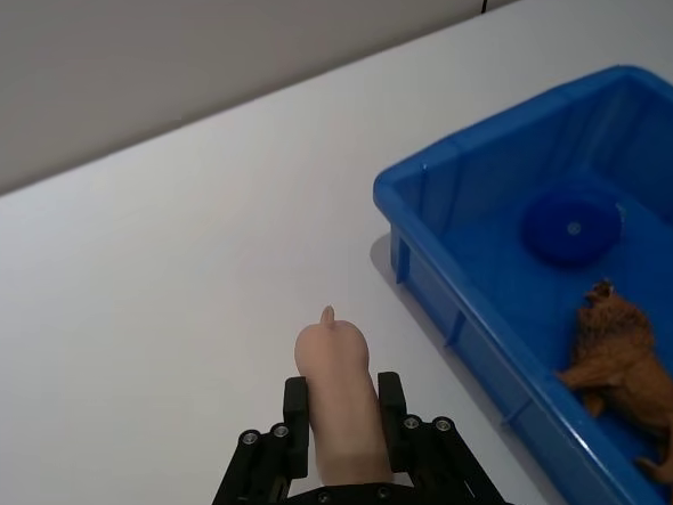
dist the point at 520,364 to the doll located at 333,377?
67 mm
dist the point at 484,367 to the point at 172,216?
207 mm
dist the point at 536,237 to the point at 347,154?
138 mm
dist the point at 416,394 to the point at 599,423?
84 mm
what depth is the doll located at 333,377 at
170 mm
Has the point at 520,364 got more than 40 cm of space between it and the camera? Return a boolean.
false
